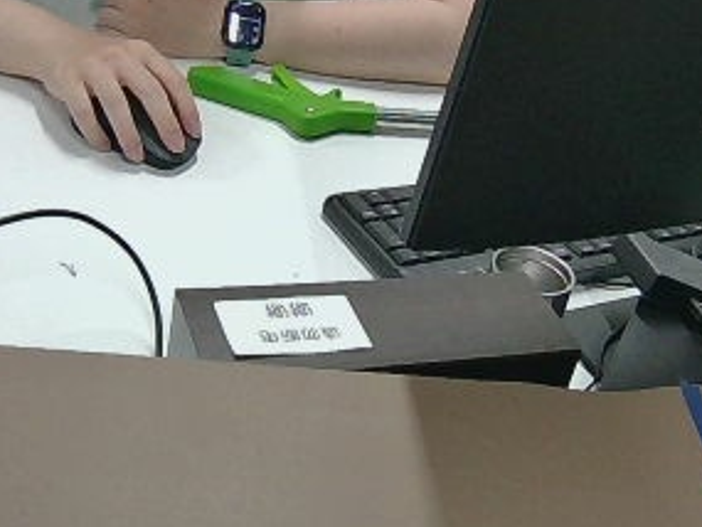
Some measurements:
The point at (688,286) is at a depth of 753 mm.
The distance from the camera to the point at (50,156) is 860 mm.
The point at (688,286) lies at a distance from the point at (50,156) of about 472 mm.
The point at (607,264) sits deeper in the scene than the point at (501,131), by 280 mm.
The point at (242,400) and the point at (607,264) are 406 mm apart.
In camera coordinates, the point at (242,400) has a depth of 521 mm.
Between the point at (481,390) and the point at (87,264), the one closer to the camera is the point at (481,390).
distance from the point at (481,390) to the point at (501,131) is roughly 128 mm
